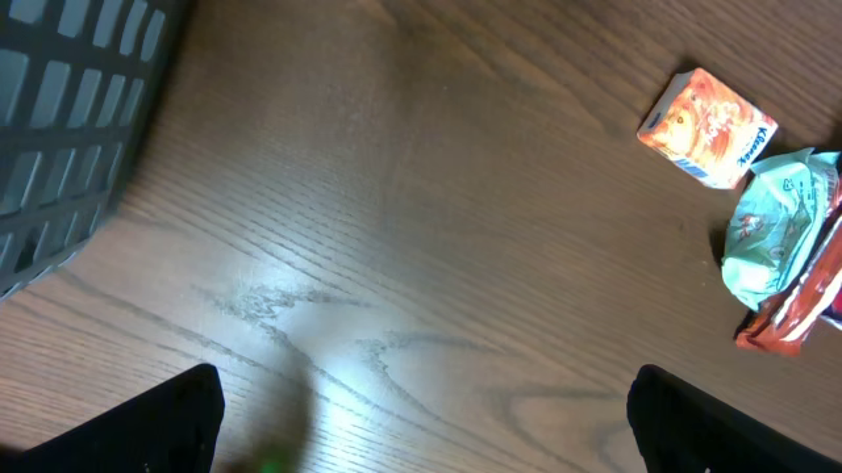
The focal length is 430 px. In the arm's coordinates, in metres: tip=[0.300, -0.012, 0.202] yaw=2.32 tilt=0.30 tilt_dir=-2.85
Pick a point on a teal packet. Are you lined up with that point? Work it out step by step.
Teal packet: at (782, 212)
Going straight down, the gripper lands at: (382, 227)
Gap right in the picture: about 0.281 m
Gap up in the picture: about 0.014 m
Picture right, in the arm's axes = (cos(yaw), sin(yaw)) = (cos(2.32), sin(2.32)) = (-0.681, 0.732)
Picture up, in the arm's axes = (-sin(yaw), cos(yaw)) = (-0.732, -0.681)
Move = gap right * picture right + gap up * picture up = 0.281 * (-0.681, 0.732) + 0.014 * (-0.732, -0.681) = (-0.202, 0.196) m
Goal = tip + move = (0.300, -0.012) + (-0.202, 0.196) = (0.098, 0.184) m
Length of the move = sqrt((-0.202)^2 + 0.196^2) = 0.281 m
Lined up (within 0.02 m)? 0.281 >= 0.02, so no
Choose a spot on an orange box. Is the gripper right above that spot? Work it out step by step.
Orange box: at (705, 129)
Going straight down, the gripper lands at: (382, 227)
Gap right in the picture: about 0.215 m
Gap up in the picture: about 0.071 m
Picture right, in the arm's axes = (cos(yaw), sin(yaw)) = (cos(2.32), sin(2.32)) = (-0.681, 0.732)
Picture up, in the arm's axes = (-sin(yaw), cos(yaw)) = (-0.732, -0.681)
Move = gap right * picture right + gap up * picture up = 0.215 * (-0.681, 0.732) + 0.071 * (-0.732, -0.681) = (-0.198, 0.109) m
Goal = tip + move = (0.300, -0.012) + (-0.198, 0.109) = (0.102, 0.097) m
Length of the move = sqrt((-0.198)^2 + 0.109^2) = 0.226 m
Lined up (within 0.02 m)? 0.226 >= 0.02, so no
